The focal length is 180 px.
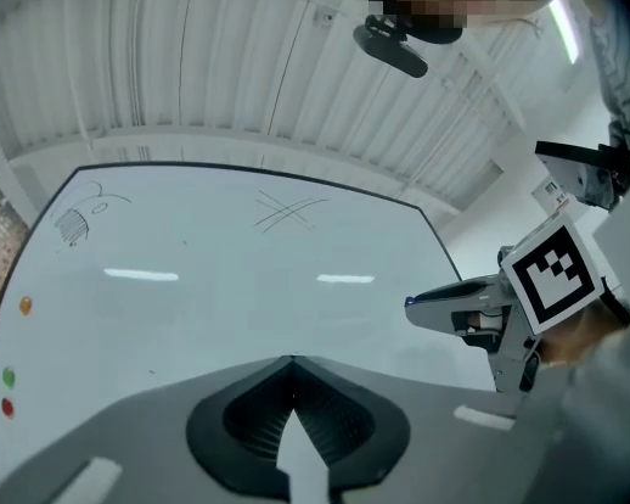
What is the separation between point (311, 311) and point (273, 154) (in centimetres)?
158.9

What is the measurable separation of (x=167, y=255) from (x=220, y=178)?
23.4cm

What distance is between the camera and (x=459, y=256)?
9.551 ft

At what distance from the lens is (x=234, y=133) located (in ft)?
4.282

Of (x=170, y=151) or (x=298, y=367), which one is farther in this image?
(x=170, y=151)

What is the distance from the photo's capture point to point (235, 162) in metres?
1.547

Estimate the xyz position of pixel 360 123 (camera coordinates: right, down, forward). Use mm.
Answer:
(458, -1241, 1604)

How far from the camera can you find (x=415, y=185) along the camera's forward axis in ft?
7.697

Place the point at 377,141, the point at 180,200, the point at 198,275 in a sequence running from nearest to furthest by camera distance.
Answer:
the point at 198,275
the point at 180,200
the point at 377,141

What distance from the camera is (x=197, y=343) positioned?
18.8 centimetres

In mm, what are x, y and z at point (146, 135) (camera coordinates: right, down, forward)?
(-1234, -933, 946)

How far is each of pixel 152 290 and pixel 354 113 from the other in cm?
196.8

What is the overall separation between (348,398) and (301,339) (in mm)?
202

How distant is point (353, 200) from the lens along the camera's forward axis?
54.1cm

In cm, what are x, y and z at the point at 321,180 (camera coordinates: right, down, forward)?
(2.2, -21.4, 54.1)

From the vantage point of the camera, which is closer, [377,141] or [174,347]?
[174,347]

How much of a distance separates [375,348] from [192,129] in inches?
69.79

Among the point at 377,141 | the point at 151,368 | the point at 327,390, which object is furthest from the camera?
the point at 377,141

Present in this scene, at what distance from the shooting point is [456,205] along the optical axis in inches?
113.88

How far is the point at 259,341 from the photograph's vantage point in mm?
223

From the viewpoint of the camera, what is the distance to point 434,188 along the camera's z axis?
8.192 feet

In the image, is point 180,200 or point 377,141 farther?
point 377,141

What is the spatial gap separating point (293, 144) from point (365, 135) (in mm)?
749
